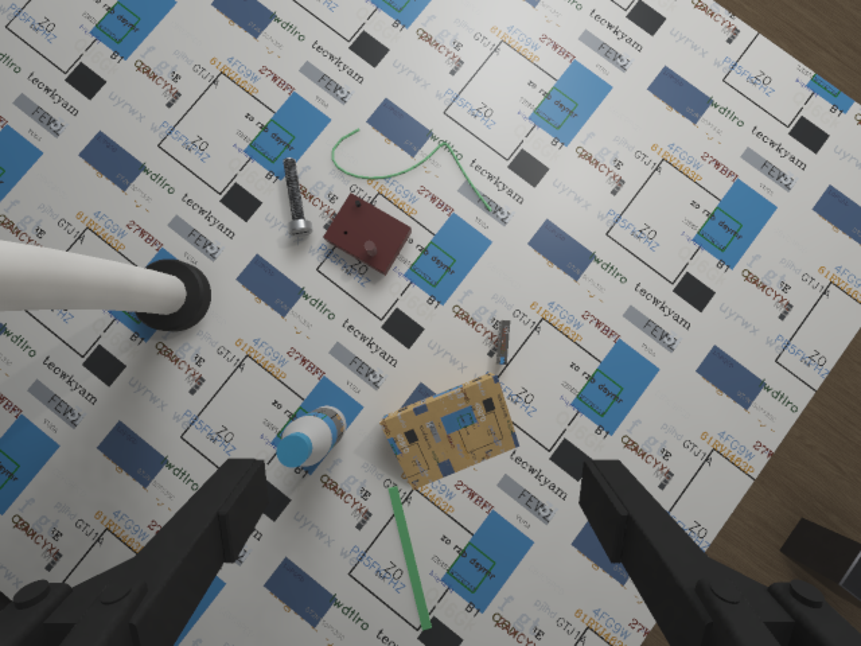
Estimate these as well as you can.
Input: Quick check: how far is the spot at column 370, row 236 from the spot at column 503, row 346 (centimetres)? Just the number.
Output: 21
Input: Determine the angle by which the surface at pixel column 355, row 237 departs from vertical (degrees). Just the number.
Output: 90
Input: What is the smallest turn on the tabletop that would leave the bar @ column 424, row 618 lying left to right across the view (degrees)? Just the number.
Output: 76
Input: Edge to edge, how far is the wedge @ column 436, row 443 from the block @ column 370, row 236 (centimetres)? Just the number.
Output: 16
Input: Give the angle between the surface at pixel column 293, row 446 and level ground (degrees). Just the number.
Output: 0
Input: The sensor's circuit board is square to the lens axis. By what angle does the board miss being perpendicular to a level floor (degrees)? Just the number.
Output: 86
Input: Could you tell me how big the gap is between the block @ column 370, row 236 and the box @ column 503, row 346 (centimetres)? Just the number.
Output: 16
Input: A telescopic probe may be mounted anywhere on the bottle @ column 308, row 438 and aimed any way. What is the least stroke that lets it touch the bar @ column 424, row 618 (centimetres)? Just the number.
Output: 8
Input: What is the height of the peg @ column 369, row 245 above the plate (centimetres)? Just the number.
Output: 3
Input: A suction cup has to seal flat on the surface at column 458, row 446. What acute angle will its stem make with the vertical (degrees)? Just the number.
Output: 28
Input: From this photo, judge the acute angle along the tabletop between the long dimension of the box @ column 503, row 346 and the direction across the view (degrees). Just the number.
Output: 84
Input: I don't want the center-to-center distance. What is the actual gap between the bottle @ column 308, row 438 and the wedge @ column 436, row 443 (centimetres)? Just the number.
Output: 5
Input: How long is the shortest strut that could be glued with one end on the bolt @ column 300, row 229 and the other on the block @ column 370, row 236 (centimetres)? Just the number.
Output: 2
